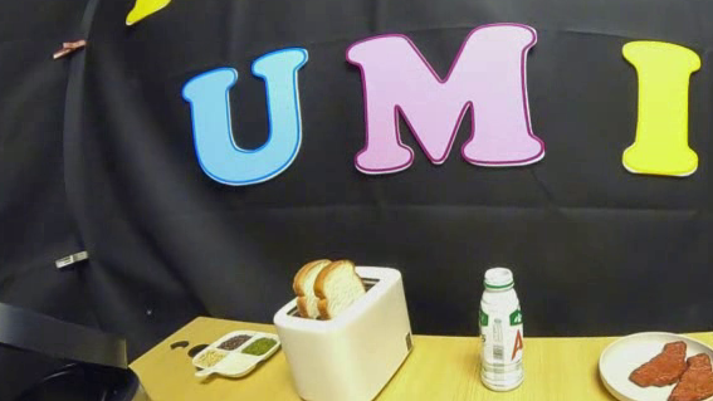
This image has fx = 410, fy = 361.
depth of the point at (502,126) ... 0.70 m.
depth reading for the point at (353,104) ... 0.79 m.
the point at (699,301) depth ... 0.58 m.
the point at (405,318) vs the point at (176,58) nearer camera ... The point at (405,318).
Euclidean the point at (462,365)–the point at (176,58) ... 1.03 m.
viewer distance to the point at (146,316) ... 0.96 m.
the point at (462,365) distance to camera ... 0.58 m.
